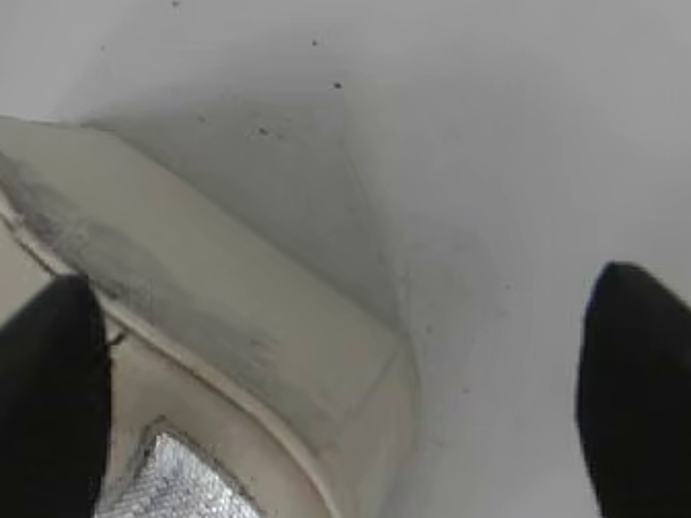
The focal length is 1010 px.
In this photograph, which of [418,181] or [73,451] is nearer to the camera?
[73,451]

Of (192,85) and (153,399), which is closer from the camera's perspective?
(153,399)

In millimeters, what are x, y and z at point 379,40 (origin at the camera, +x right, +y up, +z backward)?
(12, 76, -344)

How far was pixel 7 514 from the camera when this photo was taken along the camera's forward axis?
9.3 centimetres

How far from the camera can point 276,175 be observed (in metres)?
0.356

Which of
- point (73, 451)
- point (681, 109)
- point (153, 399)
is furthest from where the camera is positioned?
point (681, 109)

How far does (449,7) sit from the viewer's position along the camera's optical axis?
338 millimetres

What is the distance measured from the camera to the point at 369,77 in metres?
0.346

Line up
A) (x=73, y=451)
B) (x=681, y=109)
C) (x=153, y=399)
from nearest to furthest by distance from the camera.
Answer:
(x=73, y=451) → (x=153, y=399) → (x=681, y=109)

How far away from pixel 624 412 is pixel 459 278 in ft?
0.777

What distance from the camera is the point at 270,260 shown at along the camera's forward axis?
350 millimetres

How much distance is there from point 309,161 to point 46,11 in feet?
0.382

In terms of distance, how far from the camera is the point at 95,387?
0.384 ft

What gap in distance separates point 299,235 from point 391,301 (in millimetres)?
40

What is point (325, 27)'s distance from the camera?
0.348 metres

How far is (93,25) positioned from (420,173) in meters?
0.134

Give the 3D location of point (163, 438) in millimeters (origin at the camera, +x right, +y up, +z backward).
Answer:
(-38, -37, -219)

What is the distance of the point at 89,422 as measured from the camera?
0.115 metres

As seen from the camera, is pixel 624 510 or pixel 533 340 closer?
pixel 624 510

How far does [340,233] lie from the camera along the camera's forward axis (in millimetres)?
352

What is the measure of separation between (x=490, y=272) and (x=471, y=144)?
4.3cm

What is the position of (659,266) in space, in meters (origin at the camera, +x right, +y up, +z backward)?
(0.102, -0.002, -0.329)

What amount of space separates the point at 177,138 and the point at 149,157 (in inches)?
0.50
